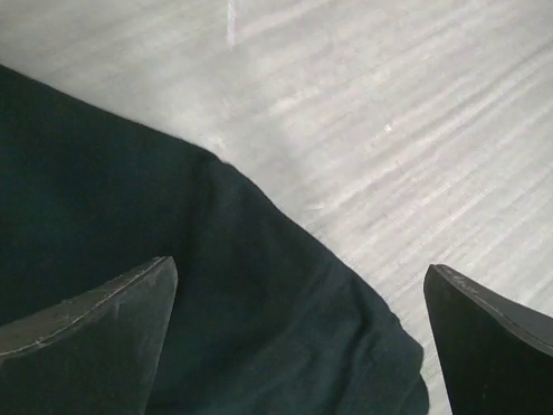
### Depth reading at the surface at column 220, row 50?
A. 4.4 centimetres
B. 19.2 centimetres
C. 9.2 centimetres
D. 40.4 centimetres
B.

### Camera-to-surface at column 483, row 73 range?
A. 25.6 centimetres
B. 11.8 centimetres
A.

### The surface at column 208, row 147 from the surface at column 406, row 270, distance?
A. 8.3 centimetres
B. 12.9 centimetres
B.

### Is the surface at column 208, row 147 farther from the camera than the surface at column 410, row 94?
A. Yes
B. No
B.

